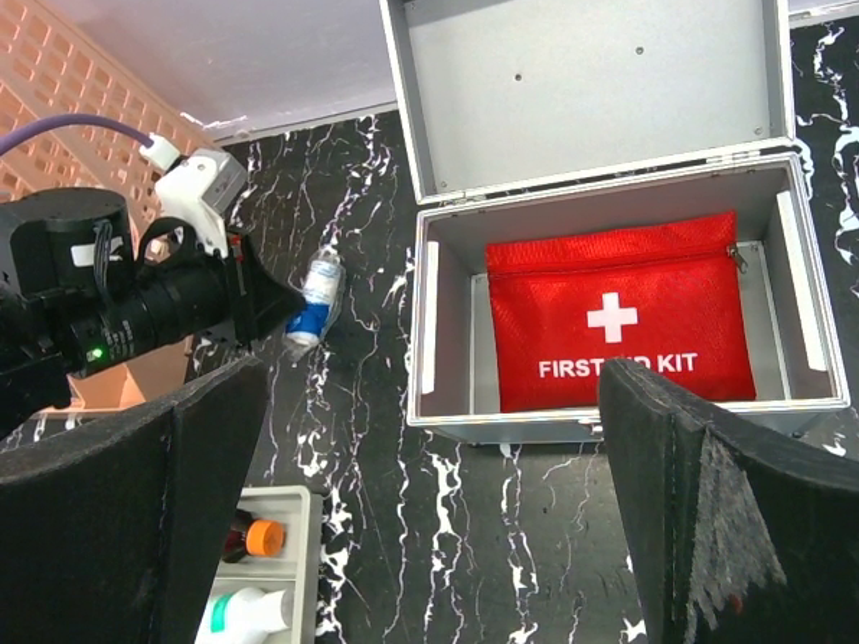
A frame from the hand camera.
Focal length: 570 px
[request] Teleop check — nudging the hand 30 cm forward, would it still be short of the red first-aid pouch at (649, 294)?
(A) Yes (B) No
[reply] (B) No
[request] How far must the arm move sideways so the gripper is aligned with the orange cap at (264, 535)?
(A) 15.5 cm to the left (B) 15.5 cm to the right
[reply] (A) 15.5 cm to the left
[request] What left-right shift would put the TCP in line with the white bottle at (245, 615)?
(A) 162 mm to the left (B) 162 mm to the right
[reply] (A) 162 mm to the left
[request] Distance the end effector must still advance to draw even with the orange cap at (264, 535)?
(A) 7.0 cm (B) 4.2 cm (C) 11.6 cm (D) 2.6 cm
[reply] (A) 7.0 cm
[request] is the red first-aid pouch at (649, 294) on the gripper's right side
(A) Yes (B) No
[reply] (A) Yes
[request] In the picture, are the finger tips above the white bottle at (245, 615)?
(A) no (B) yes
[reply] (B) yes
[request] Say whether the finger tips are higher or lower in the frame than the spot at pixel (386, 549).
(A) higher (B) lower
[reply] (A) higher
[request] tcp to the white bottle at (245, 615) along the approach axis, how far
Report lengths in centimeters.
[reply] 1.3 cm
